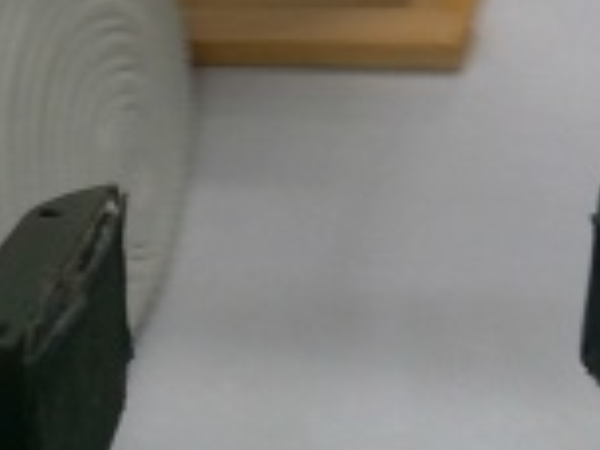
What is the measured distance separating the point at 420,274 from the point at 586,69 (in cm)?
8.9

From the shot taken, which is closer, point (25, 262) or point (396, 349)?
point (25, 262)

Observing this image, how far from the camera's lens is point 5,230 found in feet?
0.541

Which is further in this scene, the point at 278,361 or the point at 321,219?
the point at 321,219

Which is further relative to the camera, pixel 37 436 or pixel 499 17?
pixel 499 17

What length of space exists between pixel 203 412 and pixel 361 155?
0.296ft

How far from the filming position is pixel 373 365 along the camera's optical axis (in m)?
0.204

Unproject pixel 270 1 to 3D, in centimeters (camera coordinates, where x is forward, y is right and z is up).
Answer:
(31.3, -1.1, 8.2)

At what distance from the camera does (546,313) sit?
20.2cm

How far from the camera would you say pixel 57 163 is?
0.183 metres

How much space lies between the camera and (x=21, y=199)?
17.1 cm

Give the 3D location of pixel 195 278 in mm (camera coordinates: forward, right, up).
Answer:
(235, -29, -14)

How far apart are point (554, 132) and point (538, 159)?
0.012 meters

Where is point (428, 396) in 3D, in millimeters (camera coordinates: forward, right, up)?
(195, 29, -39)

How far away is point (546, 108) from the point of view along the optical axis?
0.249 metres

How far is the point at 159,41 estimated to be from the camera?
0.238m

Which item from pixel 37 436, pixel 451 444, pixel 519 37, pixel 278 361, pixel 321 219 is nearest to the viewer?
pixel 37 436

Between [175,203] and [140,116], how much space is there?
3.3 centimetres

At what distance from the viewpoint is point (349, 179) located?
24.7 cm

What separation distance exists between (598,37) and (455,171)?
6.9 cm

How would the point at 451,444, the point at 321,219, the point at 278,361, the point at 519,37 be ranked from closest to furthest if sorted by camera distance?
1. the point at 451,444
2. the point at 278,361
3. the point at 321,219
4. the point at 519,37

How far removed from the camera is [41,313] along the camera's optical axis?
7.6 centimetres

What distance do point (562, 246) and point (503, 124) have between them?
0.159 feet
